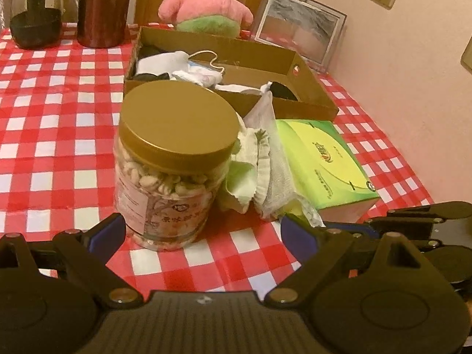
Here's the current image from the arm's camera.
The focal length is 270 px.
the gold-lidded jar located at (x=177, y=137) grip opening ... 8.8cm.
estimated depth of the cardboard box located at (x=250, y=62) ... 56.7cm.
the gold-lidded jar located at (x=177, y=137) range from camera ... 18.6cm.
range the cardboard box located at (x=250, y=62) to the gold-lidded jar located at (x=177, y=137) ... 43.9cm.
